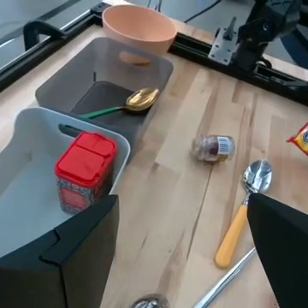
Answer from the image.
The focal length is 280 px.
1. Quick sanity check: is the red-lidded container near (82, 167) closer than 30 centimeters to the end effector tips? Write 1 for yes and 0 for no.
1
